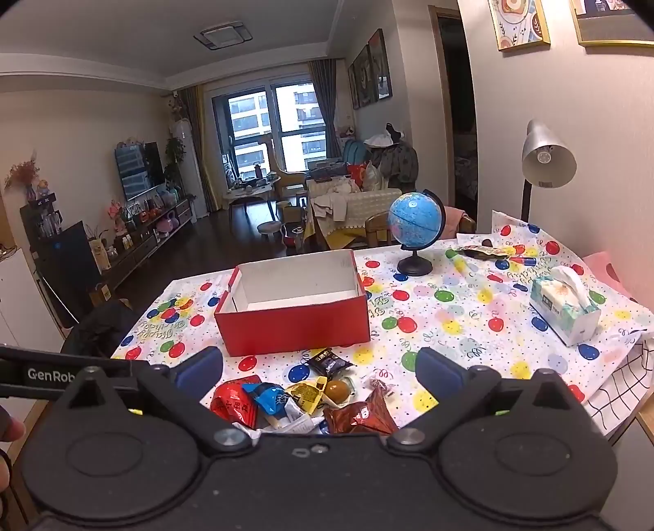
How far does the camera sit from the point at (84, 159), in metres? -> 2.32 m
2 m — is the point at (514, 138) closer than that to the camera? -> yes
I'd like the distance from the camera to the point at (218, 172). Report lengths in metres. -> 4.80 m
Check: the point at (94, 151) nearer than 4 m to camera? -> yes
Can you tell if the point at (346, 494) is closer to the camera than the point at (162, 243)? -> yes
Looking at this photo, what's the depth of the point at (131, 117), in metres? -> 3.11 m
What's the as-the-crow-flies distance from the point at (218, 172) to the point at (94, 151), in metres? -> 2.47 m
